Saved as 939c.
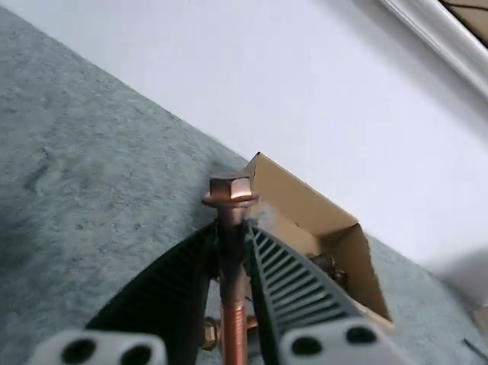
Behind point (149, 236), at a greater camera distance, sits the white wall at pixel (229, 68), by 5 in.
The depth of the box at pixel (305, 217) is 16 in.
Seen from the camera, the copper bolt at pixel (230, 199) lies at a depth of 5 in.
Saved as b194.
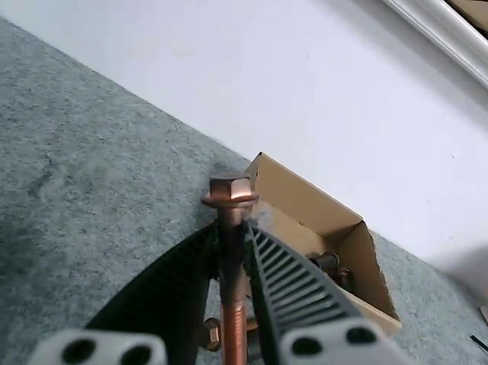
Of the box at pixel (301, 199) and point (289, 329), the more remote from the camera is the box at pixel (301, 199).
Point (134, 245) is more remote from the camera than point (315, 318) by 7 in.
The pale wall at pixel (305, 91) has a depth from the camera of 16 in.
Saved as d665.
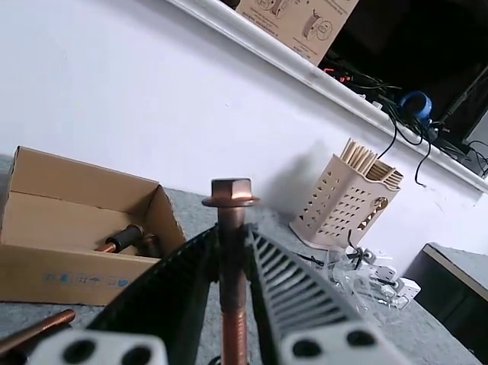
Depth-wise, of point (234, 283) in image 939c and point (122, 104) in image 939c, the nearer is point (234, 283) in image 939c.
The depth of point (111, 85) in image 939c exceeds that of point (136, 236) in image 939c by 6 in.
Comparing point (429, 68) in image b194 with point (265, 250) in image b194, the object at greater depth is point (429, 68) in image b194.
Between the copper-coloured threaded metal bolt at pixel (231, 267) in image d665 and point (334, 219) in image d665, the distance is 20 in.
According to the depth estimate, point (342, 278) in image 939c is 14 in from the camera.
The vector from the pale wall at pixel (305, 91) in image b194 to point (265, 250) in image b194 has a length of 13 in.
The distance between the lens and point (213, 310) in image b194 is 10 in.
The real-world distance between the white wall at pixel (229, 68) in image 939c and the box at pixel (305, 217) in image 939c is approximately 8 in.
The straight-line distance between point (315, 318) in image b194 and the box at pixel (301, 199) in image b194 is 12 in.
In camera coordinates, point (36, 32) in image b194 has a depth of 15 in.
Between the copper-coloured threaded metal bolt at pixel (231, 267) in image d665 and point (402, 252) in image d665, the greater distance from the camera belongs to point (402, 252) in image d665.
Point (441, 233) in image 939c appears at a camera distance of 21 in.
